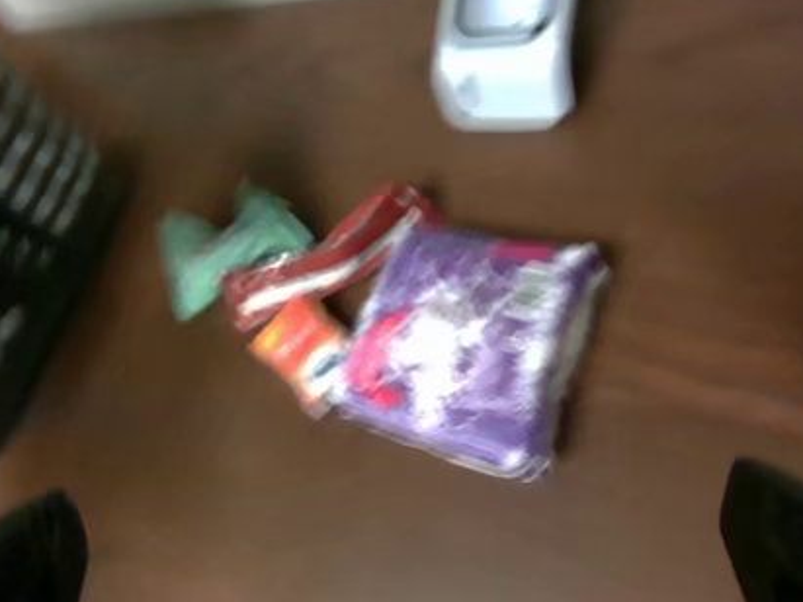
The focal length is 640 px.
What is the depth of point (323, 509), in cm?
40.5
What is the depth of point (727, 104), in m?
0.403
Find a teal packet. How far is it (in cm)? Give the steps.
Pixel: (206, 251)
Edges: (167, 274), (283, 203)
Size in pixels = √((283 − 167)² + (274 − 203)²) = 136 px
Actual size ≈ 11.1 cm
Depth = focal length × actual size / size in pixels = 640 × 11.1 / 136 = 52.2 cm
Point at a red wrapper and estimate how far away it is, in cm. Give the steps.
Pixel: (315, 274)
Edges: (230, 311), (429, 203)
Size in pixels = √((429 − 230)² + (311 − 203)²) = 226 px
Actual size ≈ 17.0 cm
Depth = focal length × actual size / size in pixels = 640 × 17.0 / 226 = 48.1 cm
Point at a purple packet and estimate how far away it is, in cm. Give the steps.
Pixel: (479, 307)
Edges: (435, 453), (500, 240)
Size in pixels = √((500 − 435)² + (453 − 240)²) = 223 px
Actual size ≈ 12.6 cm
Depth = focal length × actual size / size in pixels = 640 × 12.6 / 223 = 36.2 cm
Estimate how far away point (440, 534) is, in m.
0.368
